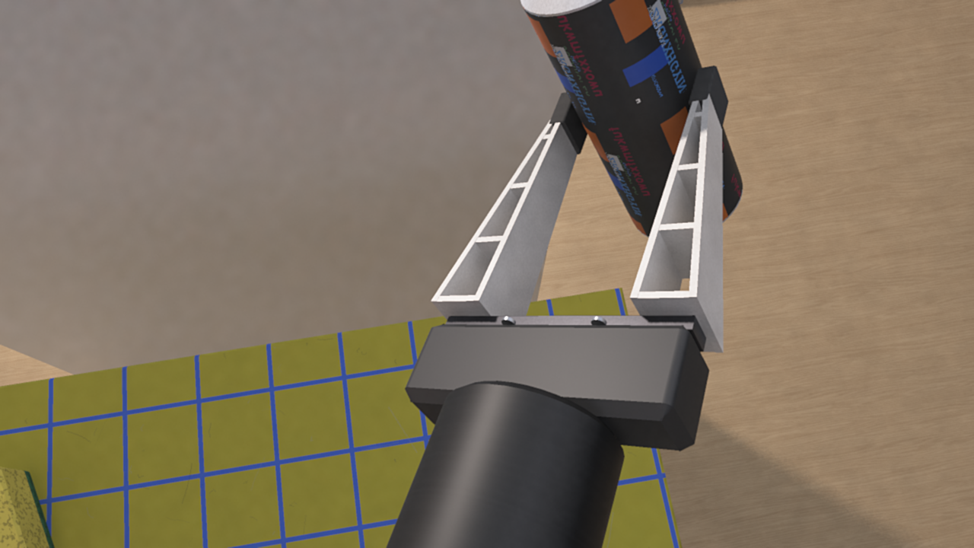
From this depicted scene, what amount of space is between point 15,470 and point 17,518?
4.0 centimetres

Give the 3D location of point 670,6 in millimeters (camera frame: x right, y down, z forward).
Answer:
(67, -98, 288)

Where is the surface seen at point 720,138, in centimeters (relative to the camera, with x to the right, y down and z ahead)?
(9.0, -5.2, 30.4)

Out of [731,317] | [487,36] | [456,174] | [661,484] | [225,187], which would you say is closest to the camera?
[661,484]

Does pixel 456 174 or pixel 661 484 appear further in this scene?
pixel 456 174

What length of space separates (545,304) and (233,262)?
493mm

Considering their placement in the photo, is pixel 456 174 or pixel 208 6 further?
pixel 456 174

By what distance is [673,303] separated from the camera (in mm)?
239

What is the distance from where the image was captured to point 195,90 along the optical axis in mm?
615

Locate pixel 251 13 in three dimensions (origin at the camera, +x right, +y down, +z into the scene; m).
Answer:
(-0.162, -0.179, 0.542)

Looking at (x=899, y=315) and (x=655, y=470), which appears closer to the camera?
(x=655, y=470)

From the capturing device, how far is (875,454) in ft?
4.49

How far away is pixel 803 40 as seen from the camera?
1.65 metres

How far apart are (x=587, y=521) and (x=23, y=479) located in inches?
19.55

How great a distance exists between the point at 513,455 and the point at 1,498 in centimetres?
46.5

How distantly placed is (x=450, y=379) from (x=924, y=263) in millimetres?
1482

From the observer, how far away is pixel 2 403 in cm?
58.4

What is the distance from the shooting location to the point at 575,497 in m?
0.21

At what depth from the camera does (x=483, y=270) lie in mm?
306

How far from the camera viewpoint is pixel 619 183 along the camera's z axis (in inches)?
13.56

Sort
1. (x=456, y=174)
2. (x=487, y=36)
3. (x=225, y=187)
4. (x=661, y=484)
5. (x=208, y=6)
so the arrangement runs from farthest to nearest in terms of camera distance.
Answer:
(x=456, y=174) → (x=225, y=187) → (x=487, y=36) → (x=661, y=484) → (x=208, y=6)

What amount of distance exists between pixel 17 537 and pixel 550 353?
45.0 centimetres

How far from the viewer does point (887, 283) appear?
147.1 cm
